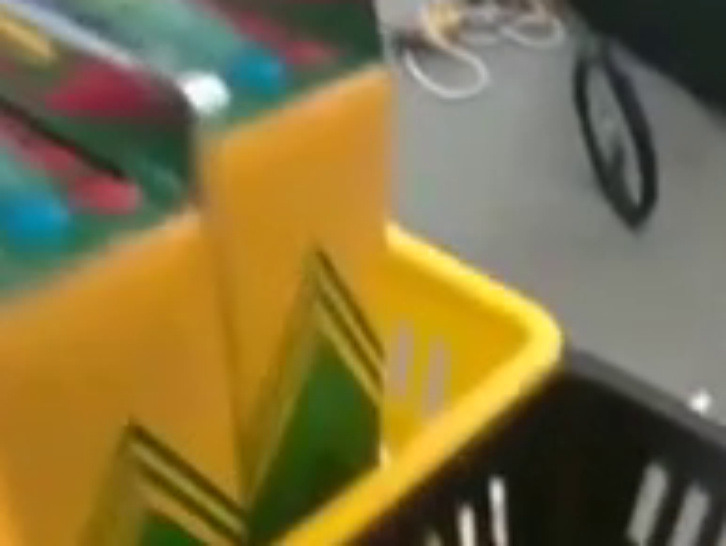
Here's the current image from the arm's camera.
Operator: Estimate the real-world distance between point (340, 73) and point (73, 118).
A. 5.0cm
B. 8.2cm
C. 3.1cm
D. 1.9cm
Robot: C
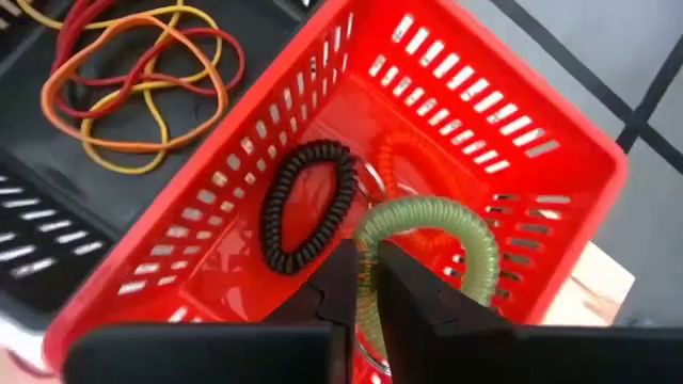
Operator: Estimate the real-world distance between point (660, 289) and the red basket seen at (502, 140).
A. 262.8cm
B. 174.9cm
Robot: B
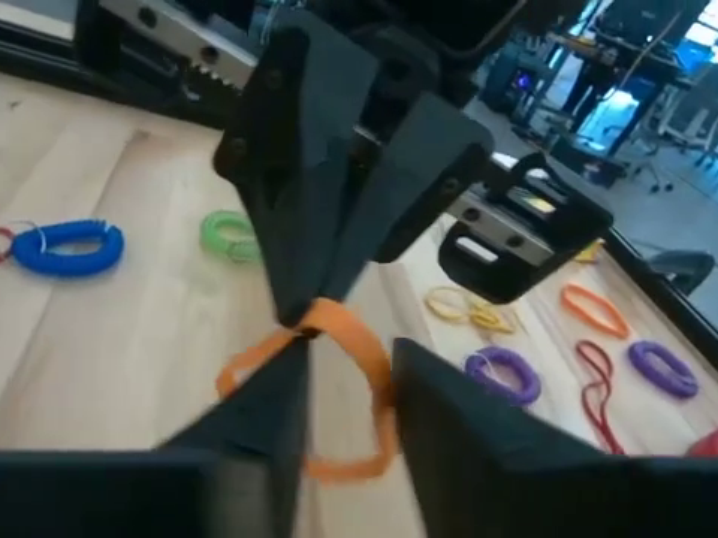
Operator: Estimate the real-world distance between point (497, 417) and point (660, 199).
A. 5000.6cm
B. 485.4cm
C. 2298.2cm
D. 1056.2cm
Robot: B
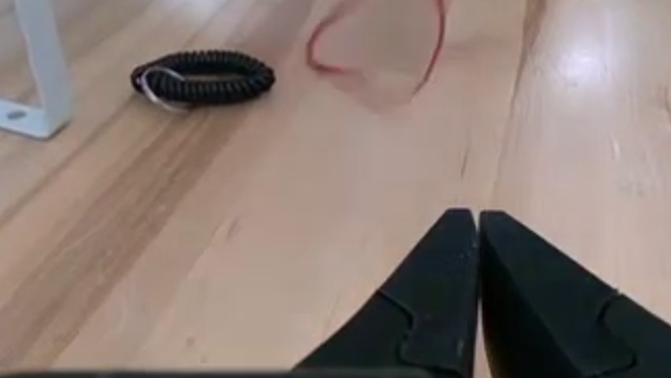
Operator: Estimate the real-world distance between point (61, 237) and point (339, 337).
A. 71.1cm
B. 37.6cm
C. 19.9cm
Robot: C
